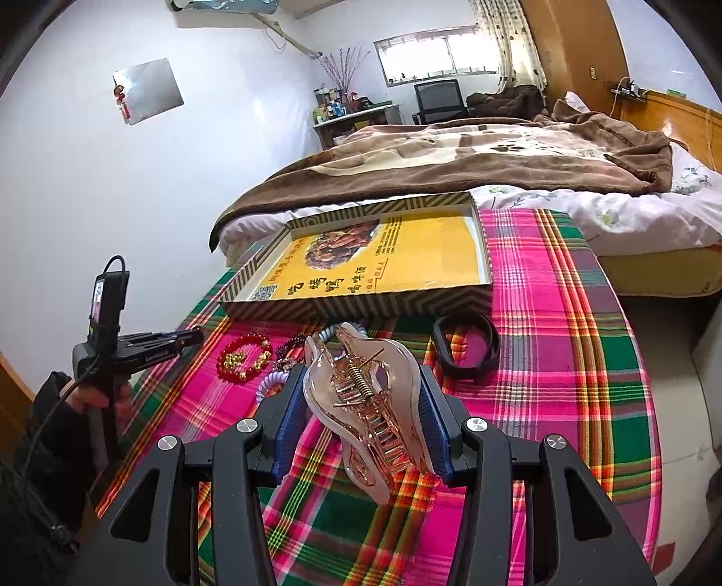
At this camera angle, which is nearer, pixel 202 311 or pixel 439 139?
pixel 202 311

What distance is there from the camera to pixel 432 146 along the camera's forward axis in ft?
3.138

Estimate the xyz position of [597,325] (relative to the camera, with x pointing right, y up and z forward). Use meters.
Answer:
(0.215, -0.020, 0.181)

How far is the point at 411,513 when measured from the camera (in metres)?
0.132

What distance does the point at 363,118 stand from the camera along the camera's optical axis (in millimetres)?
2214

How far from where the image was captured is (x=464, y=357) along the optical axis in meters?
0.212

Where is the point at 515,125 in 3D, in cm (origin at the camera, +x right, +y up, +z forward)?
(96.3, 108.8, 125.1)

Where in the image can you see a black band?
(467,365)

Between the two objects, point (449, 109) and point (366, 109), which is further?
point (366, 109)

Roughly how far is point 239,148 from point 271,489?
6.471 ft

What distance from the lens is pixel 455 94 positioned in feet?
6.206

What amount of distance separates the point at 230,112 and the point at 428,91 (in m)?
1.752

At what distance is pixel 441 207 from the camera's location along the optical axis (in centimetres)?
40.2

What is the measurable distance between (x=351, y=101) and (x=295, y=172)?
2024 mm

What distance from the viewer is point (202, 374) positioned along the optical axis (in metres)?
0.286

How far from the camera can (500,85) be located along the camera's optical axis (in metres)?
1.671

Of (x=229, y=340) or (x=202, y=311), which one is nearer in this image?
(x=229, y=340)

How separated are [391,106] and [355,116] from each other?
0.364 m
